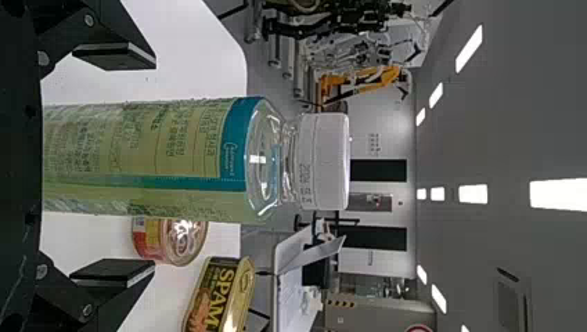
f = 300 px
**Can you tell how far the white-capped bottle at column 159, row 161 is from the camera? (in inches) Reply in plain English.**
Maybe 4.4 inches.

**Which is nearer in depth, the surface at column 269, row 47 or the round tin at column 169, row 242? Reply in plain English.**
The round tin at column 169, row 242 is closest.

